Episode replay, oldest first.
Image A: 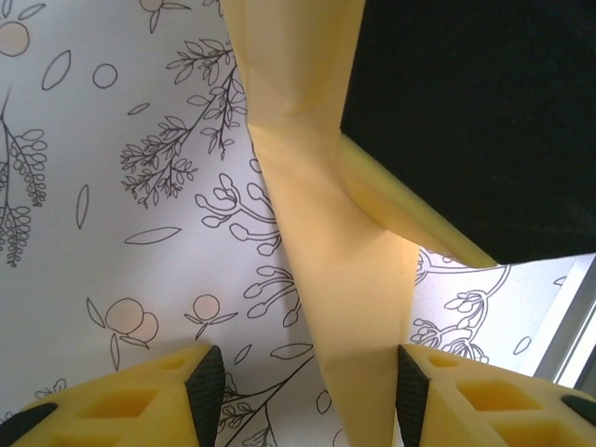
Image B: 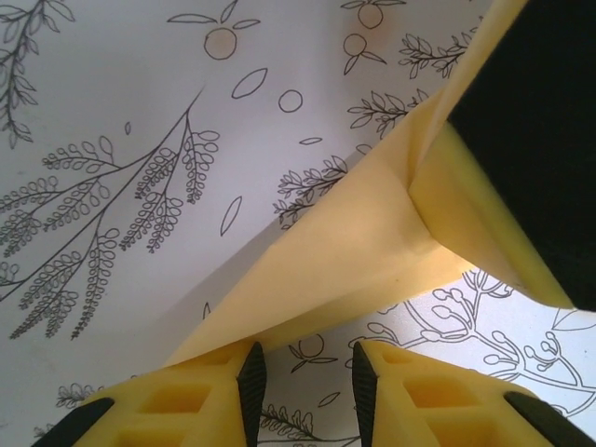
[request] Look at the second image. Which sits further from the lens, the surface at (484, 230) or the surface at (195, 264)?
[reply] surface at (195, 264)
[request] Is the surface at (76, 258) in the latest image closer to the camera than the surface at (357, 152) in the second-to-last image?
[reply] No
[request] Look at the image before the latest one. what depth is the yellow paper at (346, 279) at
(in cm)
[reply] 9.6
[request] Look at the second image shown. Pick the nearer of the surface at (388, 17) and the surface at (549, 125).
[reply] surface at (549, 125)
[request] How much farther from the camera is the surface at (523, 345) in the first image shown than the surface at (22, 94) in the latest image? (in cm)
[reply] 2.1
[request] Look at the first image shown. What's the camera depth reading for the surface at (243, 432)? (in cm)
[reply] 9.7
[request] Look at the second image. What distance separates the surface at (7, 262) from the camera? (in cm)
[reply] 8.7
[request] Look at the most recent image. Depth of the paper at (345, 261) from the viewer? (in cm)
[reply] 8.9
